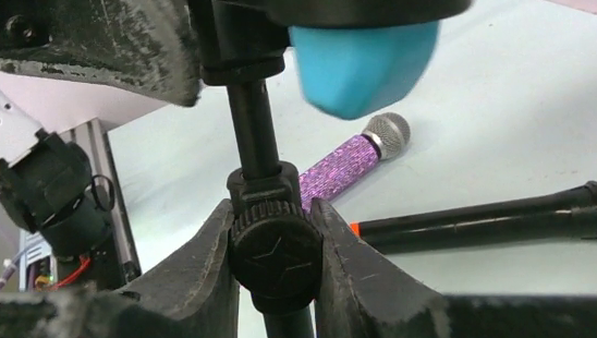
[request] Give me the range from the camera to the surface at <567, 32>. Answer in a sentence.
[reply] Measured from the camera, the surface at <567, 32> is 66.1 centimeters away.
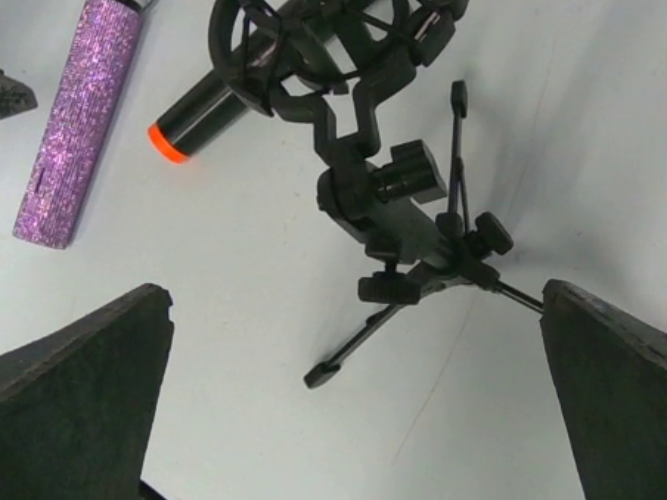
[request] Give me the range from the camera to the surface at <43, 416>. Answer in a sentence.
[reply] Measured from the camera, the surface at <43, 416> is 9.1 centimeters away.
